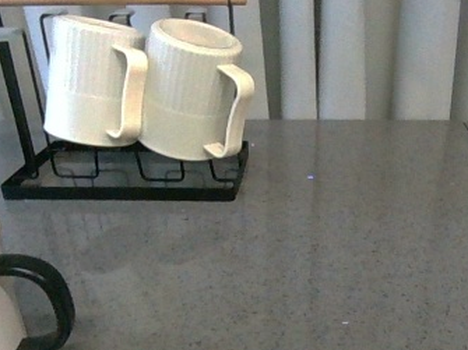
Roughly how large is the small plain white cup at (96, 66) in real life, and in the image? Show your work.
Physical size ≈ 9.8 cm
Edge pixels: (90, 144), (101, 22)
Apparent size = √((101 − 90)² + (144 − 22)²) = 122 px
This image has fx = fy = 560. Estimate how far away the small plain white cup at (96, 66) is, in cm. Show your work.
Distance = focal length × physical size / apparent size = 560 × 9.8 / 122 = 45.0 cm
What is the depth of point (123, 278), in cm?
40.2
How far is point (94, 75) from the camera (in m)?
0.45
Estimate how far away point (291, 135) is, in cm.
67.5
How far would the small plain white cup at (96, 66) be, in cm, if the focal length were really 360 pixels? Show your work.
Distance = focal length × physical size / apparent size = 360 × 9.8 / 122 = 28.9 cm
